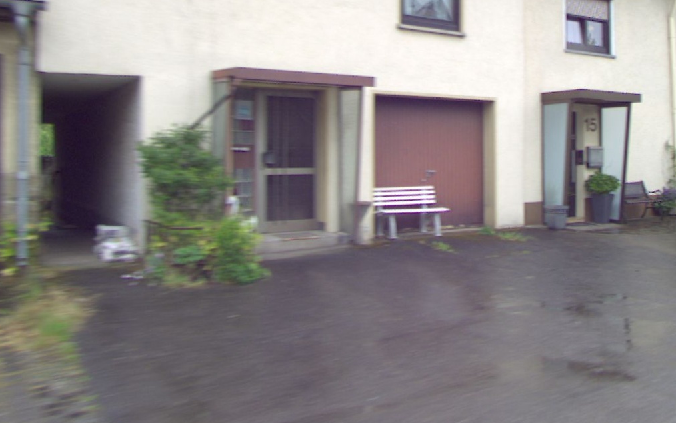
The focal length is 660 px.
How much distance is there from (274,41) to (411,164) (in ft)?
10.1

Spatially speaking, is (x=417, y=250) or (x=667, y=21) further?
(x=667, y=21)

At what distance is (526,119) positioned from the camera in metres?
11.7

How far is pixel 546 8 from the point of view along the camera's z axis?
11.8 m

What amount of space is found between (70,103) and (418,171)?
705 cm

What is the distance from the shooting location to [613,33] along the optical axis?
12.7m

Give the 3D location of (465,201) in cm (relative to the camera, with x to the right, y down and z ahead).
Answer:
(225, -18, 1148)

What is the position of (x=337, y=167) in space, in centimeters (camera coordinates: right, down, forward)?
(0, -63, 993)

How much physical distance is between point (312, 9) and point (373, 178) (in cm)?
263

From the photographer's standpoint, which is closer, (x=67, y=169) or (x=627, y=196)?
(x=627, y=196)

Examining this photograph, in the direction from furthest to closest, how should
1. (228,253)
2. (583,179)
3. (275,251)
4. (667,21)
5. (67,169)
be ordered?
(67,169) > (667,21) > (583,179) > (275,251) > (228,253)

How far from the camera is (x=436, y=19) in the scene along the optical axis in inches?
418

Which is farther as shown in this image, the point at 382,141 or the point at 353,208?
the point at 382,141

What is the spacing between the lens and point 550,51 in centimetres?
1191

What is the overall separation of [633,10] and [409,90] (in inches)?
234

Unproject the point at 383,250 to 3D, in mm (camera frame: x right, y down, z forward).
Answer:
(641, 510, 9230)

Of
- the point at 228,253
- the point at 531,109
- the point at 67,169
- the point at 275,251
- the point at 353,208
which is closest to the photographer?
the point at 228,253

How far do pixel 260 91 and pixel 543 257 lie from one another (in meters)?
4.58

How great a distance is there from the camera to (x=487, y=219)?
1167 cm

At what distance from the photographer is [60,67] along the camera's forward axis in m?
8.14

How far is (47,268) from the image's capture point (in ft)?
26.6

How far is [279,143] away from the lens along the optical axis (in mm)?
9694

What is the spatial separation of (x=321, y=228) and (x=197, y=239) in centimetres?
243
